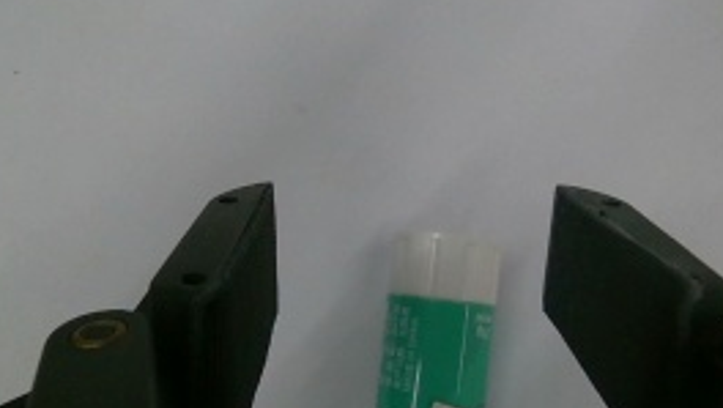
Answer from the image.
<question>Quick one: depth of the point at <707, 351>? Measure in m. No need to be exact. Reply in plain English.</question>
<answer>The camera is separated from the point at <707, 351> by 0.07 m.</answer>
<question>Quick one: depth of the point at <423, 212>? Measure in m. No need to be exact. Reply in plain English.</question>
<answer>The camera is separated from the point at <423, 212> by 0.16 m.</answer>
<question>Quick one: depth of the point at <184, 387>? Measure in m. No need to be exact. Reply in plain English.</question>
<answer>The camera is separated from the point at <184, 387> by 0.07 m.</answer>
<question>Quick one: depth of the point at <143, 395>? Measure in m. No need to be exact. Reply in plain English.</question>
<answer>The camera is separated from the point at <143, 395> by 0.06 m.</answer>
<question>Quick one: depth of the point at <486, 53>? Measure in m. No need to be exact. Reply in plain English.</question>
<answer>The camera is separated from the point at <486, 53> by 0.16 m.</answer>
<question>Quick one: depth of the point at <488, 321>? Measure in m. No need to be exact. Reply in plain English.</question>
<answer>The camera is separated from the point at <488, 321> by 0.13 m.</answer>
